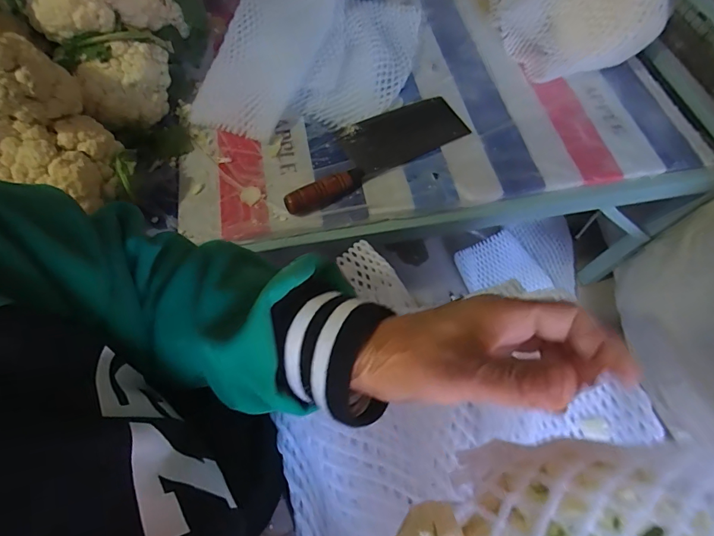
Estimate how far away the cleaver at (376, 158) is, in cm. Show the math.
Edge pixels: (283, 201), (455, 113)
True size ≈ 25.8 cm
Size in the image = sqrt((455 - 283)^2 + (201 - 113)^2) = 193 px
Focal length ≈ 430 px
Depth = focal length * true size / size in the image = 430 * 25.8 / 193 = 57.5 cm
